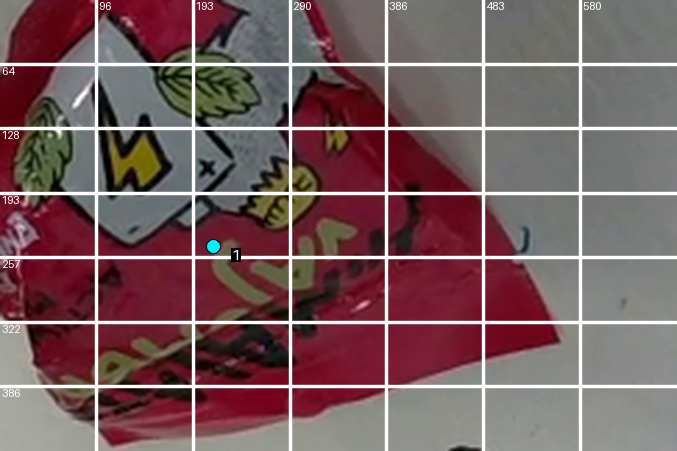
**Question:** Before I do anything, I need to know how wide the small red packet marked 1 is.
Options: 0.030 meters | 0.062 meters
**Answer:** 0.062 meters

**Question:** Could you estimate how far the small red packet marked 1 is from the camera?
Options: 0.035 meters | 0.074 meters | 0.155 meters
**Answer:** 0.155 meters

